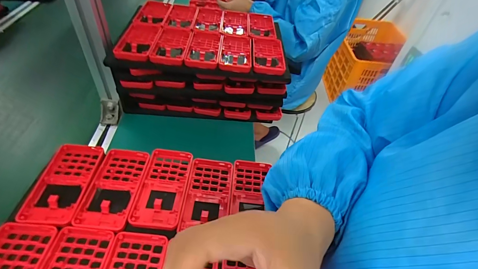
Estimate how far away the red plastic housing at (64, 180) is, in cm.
34.9
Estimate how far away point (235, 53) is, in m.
0.508
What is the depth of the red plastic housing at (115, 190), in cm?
35.4
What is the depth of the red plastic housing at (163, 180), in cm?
36.4
